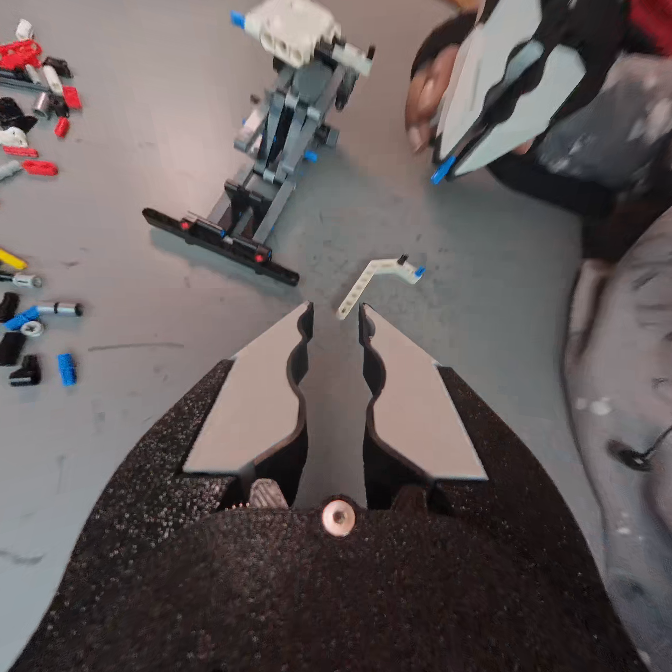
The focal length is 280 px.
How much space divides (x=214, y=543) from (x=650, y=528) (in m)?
0.27

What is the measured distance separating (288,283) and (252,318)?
0.111ft

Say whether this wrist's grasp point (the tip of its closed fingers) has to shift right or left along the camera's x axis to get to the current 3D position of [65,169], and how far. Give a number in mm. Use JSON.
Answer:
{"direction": "left", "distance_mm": 175}

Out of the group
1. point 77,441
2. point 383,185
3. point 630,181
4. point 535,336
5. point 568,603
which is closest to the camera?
point 568,603

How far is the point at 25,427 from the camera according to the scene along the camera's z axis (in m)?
0.13

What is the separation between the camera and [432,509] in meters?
0.06

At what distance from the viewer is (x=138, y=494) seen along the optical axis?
0.06 meters

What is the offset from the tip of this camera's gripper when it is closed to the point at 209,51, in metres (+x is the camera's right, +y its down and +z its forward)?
(-0.118, -0.250, 0.110)

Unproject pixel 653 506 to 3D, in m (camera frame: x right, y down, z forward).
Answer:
(0.199, 0.107, 0.176)

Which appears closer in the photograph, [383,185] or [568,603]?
[568,603]

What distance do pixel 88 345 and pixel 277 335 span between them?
117mm

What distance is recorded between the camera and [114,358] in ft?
0.50

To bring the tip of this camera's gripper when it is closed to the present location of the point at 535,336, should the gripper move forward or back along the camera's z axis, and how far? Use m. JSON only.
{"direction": "forward", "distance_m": 0.086}

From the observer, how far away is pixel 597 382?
7.98 inches

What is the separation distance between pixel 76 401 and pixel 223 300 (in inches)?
3.49

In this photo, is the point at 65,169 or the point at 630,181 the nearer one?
the point at 65,169

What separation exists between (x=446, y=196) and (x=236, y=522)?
1.021 ft

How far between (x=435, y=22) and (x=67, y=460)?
2.174 ft

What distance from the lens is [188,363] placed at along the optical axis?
16.1 cm

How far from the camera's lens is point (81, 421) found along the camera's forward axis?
0.453ft

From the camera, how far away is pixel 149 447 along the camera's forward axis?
0.07m

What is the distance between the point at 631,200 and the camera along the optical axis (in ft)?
0.99

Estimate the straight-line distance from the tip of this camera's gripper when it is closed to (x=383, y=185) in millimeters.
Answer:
170

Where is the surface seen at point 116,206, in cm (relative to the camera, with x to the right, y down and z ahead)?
(-14.2, -8.4, 18.3)

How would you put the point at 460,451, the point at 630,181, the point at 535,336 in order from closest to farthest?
1. the point at 460,451
2. the point at 535,336
3. the point at 630,181

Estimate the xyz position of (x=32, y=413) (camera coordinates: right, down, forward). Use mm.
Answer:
(-145, 37, 134)
